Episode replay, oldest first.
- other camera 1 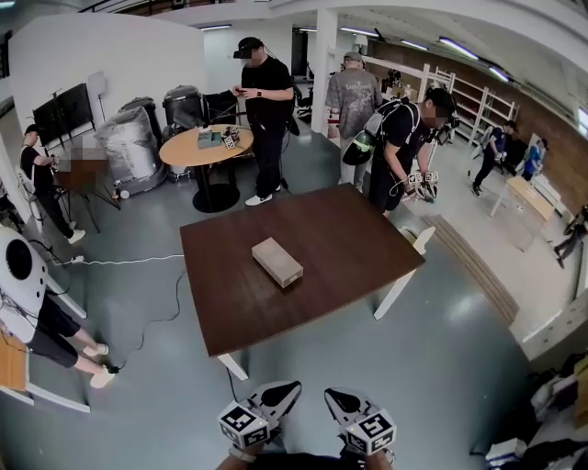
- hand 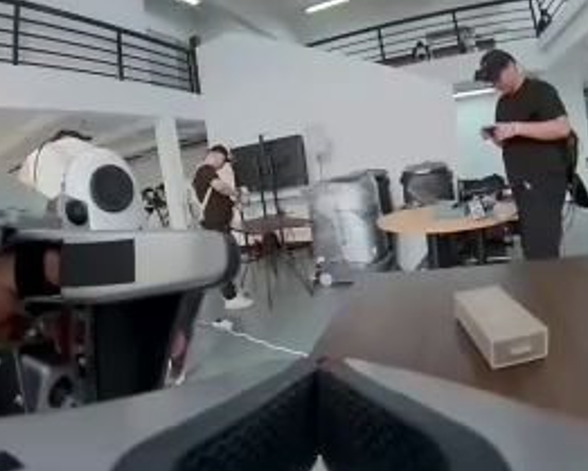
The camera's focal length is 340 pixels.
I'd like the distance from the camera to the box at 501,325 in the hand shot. 0.61 metres
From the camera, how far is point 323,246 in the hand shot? 3.43 metres
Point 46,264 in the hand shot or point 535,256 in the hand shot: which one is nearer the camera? point 46,264 in the hand shot
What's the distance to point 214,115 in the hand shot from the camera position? 5.22 metres
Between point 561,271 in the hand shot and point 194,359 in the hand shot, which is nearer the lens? point 561,271 in the hand shot
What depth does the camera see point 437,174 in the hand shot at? 3.33 metres
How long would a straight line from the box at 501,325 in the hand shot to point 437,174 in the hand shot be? 3.04 metres
